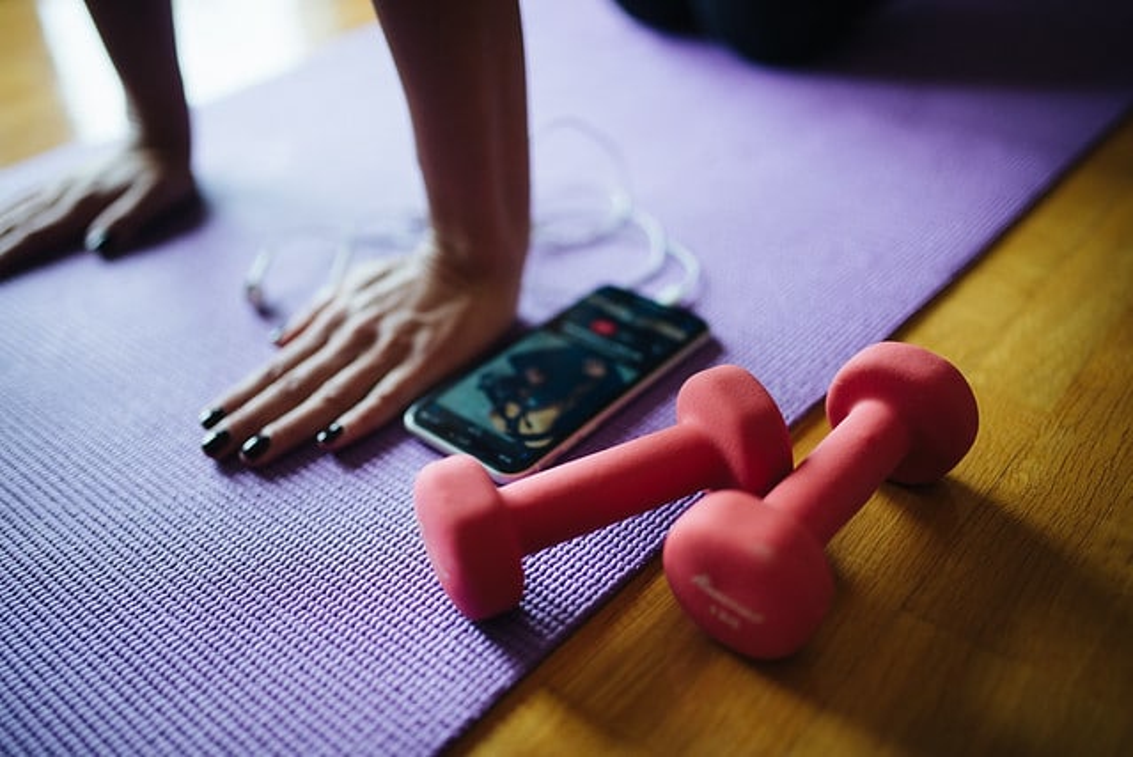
Q1. teleop here, will the smartphone fit between the pads at 0.024 meters open? Write 1 for yes and 0 for no.
A1. 0

Q2. Longest visible extent of the smartphone?
A2. Around 0.14 meters

Q3. Please tell me how long the pink dumbbell at <594, 486> is.
A3. Around 0.14 meters

Q4. Tell me the distance from the camera to the smartphone.
A4. Around 0.67 meters

Q5. Report the depth value at the pink dumbbell at <594, 486>.
A5. Around 0.55 meters

